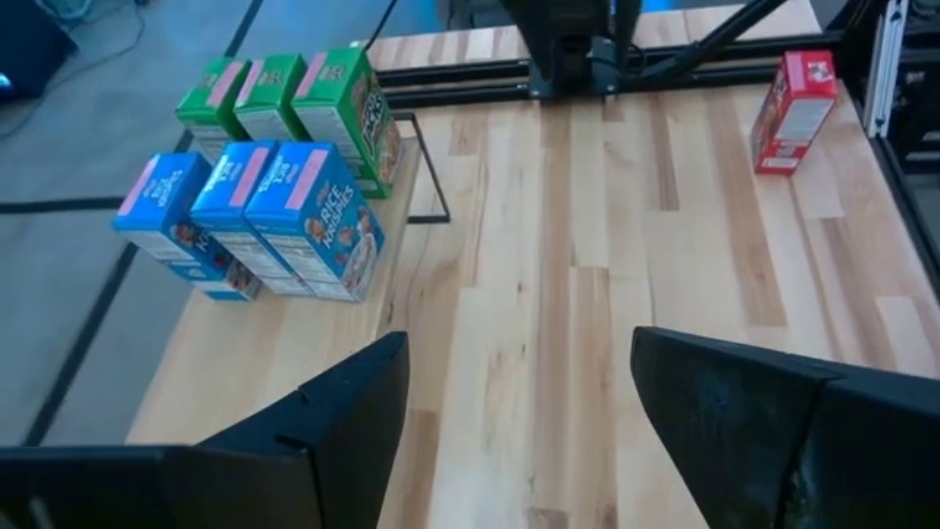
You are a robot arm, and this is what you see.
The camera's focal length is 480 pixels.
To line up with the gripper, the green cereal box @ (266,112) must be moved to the right in this image.
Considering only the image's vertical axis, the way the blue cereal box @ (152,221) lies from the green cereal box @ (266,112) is down.
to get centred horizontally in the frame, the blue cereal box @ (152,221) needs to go right.
